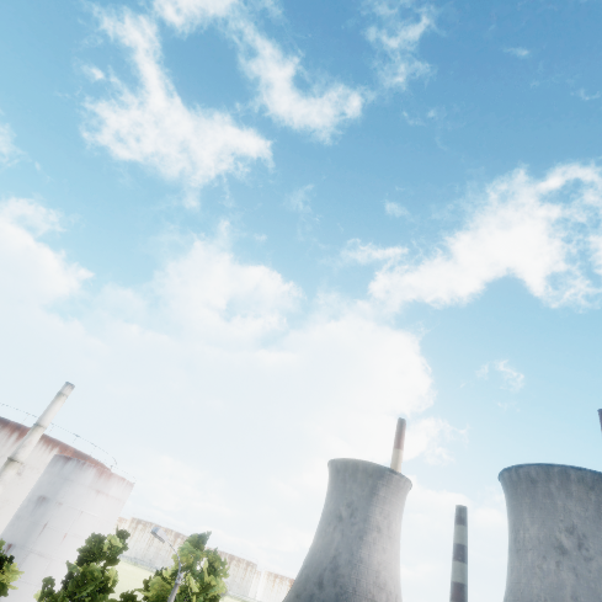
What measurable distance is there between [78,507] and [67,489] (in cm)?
303

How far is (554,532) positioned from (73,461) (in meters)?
83.6

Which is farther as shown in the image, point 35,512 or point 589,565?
point 589,565

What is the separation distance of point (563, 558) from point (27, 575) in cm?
8341

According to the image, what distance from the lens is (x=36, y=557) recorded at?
5333cm

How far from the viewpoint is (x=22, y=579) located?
5194cm

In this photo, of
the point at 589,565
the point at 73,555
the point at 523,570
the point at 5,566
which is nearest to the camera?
the point at 5,566

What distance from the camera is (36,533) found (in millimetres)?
54591

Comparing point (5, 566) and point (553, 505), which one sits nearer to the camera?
point (5, 566)

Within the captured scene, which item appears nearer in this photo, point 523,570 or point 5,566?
point 5,566

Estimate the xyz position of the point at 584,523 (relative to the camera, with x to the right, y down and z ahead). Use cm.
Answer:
(5222, 4086, 7090)

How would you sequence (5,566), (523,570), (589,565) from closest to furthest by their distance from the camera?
1. (5,566)
2. (589,565)
3. (523,570)

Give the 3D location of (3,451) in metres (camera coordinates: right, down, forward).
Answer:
(-59.44, 30.17, 82.98)

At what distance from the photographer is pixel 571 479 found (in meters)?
75.1

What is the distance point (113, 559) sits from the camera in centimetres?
3248

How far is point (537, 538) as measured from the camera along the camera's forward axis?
73358mm

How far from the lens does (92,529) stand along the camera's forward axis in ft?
190

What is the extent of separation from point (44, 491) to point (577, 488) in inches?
3587

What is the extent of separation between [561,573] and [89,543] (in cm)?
7706

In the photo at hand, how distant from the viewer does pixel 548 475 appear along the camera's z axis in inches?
3041

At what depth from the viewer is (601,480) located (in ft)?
243

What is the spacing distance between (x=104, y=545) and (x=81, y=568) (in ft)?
8.31

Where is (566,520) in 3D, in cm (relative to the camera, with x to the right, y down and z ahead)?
(4979, 4077, 7208)
